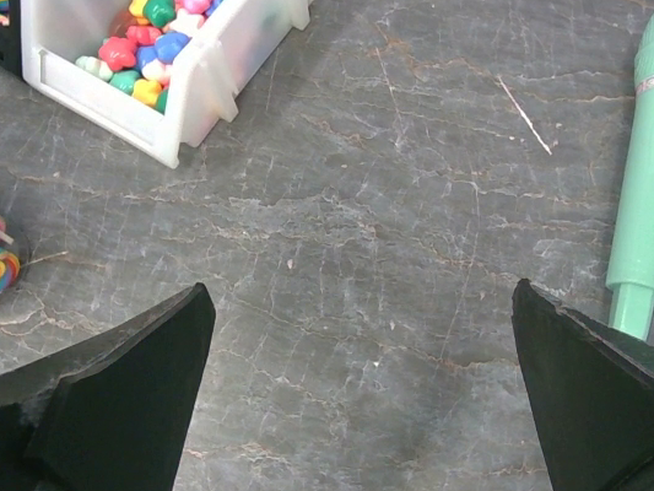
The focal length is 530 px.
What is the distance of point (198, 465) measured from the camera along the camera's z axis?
0.977ft

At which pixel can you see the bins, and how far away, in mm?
(217, 80), 320 mm

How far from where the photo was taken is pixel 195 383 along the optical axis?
0.140 meters

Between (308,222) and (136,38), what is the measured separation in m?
0.176

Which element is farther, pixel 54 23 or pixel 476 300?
pixel 54 23

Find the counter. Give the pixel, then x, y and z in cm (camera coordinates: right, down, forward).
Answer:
(400, 184), at (4.9, -4.0, 34.3)

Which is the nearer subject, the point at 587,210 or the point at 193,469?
the point at 193,469

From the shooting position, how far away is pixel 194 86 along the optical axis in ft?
1.009

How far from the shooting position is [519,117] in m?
0.353

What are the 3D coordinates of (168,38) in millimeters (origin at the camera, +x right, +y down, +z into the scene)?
(-102, -135, 350)

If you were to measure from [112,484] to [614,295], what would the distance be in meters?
0.285

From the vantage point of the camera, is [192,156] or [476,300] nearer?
[476,300]

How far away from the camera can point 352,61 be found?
37.6 cm

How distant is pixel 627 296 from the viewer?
285mm

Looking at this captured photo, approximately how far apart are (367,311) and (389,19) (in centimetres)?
21.8

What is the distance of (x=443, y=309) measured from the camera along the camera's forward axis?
31.5 centimetres

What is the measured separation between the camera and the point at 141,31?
14.47 inches

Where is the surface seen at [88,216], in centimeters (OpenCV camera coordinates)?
(-15.1, -1.9, 35.0)

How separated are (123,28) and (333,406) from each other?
290 millimetres
